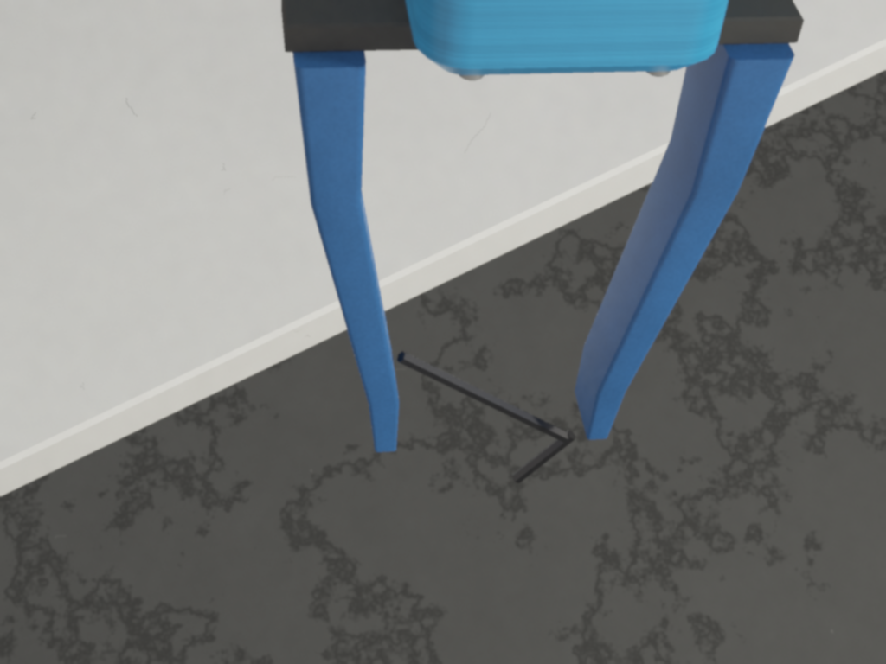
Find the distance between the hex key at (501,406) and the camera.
Around 33.6 cm.
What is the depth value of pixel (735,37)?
Around 25.9 cm.
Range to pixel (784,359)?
Around 143.6 cm.
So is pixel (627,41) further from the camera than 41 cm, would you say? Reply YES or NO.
NO.
